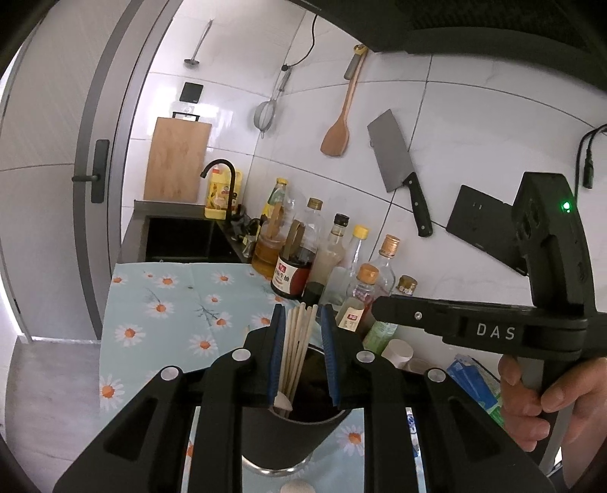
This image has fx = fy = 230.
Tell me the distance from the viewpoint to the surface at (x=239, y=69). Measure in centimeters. roughly 78.0 centimeters
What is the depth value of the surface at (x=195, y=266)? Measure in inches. roughly 23.9 inches
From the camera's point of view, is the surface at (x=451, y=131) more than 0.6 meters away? no
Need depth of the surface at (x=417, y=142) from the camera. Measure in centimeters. roughly 40.0 centimeters
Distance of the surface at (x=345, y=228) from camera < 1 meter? yes
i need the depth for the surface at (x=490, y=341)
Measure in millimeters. roughly 74 millimeters
